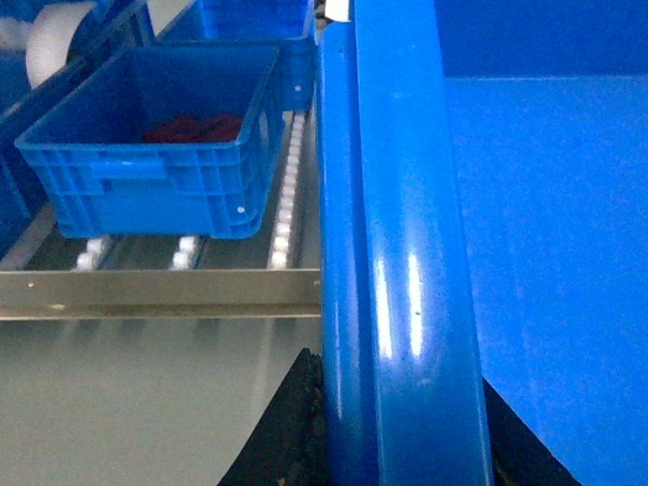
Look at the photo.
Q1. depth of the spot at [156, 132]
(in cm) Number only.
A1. 101.0

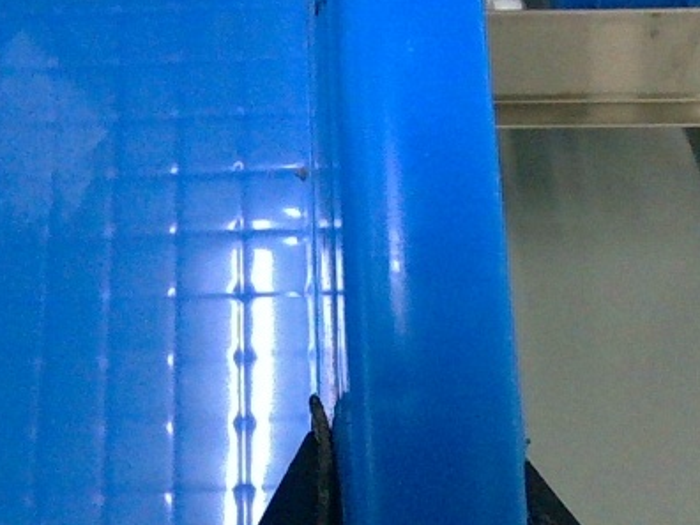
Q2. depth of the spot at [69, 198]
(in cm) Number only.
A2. 23.7

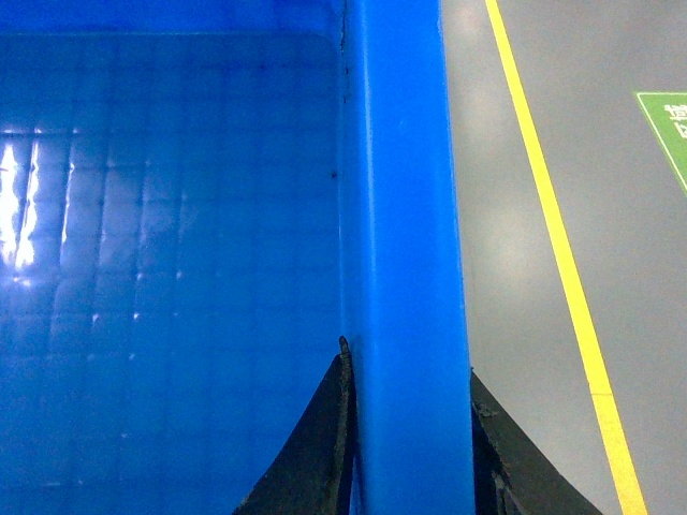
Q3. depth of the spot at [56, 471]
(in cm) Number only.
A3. 20.3

